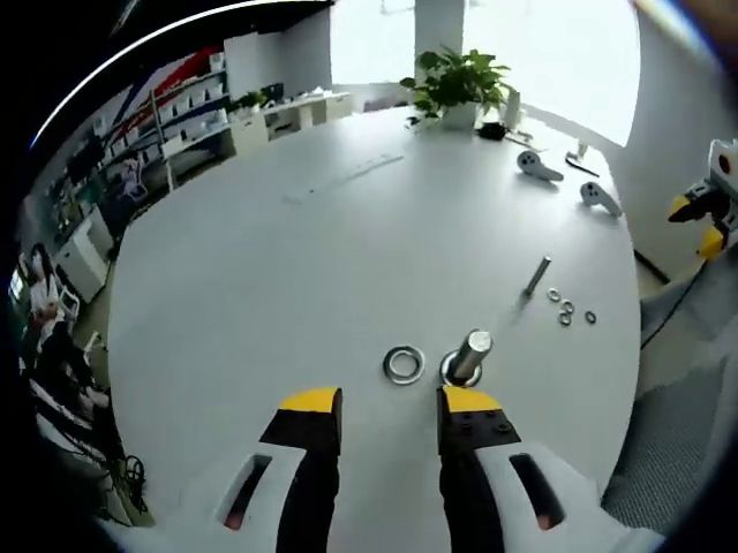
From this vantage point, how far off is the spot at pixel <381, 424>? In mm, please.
167 millimetres
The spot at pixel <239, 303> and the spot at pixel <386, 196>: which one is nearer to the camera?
the spot at pixel <239, 303>
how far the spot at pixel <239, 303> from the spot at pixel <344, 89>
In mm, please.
3927 millimetres
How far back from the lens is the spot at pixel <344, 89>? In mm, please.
2818 millimetres
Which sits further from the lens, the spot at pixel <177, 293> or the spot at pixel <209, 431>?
the spot at pixel <177, 293>
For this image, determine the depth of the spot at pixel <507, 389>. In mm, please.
179 millimetres
